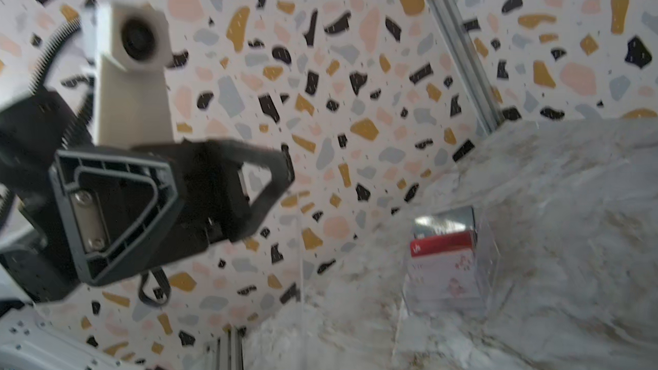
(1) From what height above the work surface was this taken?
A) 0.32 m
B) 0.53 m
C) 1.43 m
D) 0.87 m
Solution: A) 0.32 m
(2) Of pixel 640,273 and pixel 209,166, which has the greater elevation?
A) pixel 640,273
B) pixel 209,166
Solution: B) pixel 209,166
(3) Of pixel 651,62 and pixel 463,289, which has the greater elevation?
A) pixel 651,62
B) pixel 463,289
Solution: A) pixel 651,62
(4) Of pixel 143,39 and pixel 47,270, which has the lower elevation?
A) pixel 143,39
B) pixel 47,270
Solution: B) pixel 47,270
